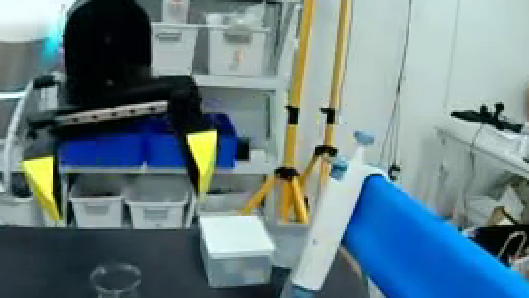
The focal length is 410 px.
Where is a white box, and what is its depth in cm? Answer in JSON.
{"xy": [240, 248], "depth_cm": 62.3}
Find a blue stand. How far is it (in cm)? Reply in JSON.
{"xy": [451, 273], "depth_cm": 23.1}
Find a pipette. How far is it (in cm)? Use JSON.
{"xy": [322, 236], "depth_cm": 34.8}
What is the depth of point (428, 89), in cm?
268.3
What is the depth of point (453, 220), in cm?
284.0
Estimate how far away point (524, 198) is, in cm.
273.1
